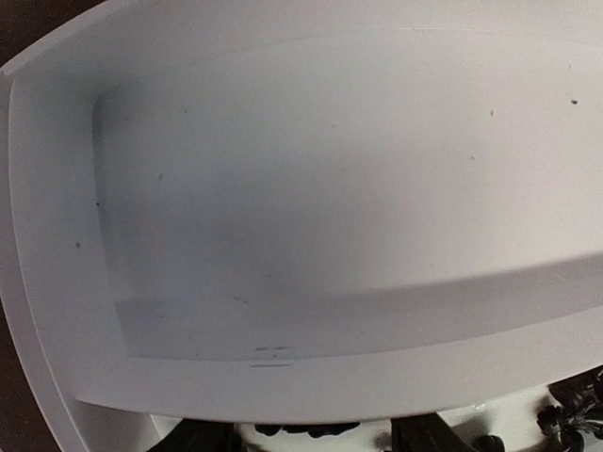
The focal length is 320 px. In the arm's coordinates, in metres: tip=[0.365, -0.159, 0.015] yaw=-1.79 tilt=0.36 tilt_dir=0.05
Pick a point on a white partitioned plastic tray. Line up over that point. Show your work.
White partitioned plastic tray: at (294, 211)
Spot straight below the gripper: (314, 396)
Gap right in the image: about -0.006 m
Gap up in the image: about 0.061 m
Image right, in the arm's axes = (cos(yaw), sin(yaw)) = (cos(-1.79), sin(-1.79)) = (-0.217, -0.976)
Image up, in the arm's axes = (-sin(yaw), cos(yaw)) = (0.976, -0.217)
Move = gap right * image right + gap up * image up = -0.006 * (-0.217, -0.976) + 0.061 * (0.976, -0.217) = (0.061, -0.007) m
Goal = tip + move = (0.365, -0.159) + (0.061, -0.007) = (0.426, -0.166) m
Length of the move = sqrt(0.061^2 + (-0.007)^2) = 0.061 m
Lined up already (within 0.02 m)? 0.061 >= 0.02, so no
